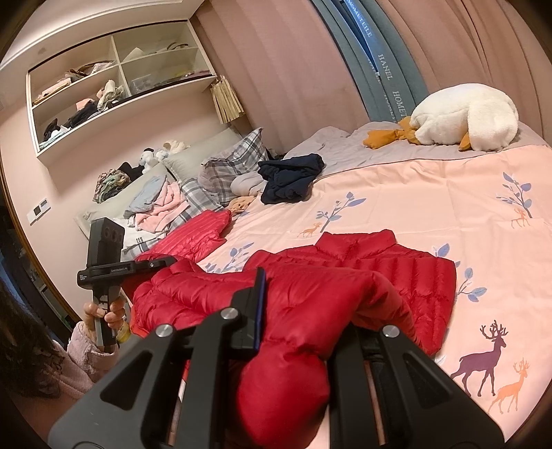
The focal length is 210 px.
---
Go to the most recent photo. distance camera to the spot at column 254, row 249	0.7 m
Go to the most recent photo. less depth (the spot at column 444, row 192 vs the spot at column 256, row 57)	The spot at column 444, row 192
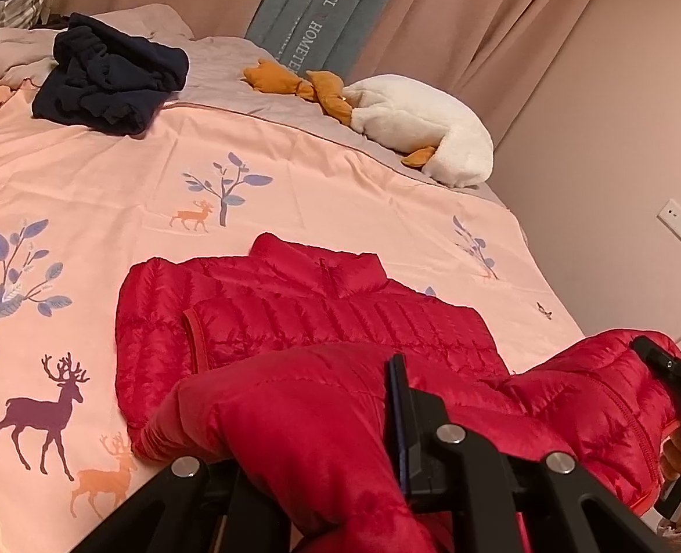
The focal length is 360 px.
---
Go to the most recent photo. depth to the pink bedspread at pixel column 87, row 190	0.4 m
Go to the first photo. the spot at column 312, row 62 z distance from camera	1.1 m
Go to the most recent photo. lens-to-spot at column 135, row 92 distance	0.5 m
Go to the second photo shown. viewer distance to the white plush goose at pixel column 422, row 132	0.9 m
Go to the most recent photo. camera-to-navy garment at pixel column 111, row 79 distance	0.5 m
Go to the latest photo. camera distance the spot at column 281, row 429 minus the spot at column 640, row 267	-0.8 m
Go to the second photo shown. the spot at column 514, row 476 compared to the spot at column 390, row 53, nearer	The spot at column 514, row 476
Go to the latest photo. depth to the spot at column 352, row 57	1.2 m
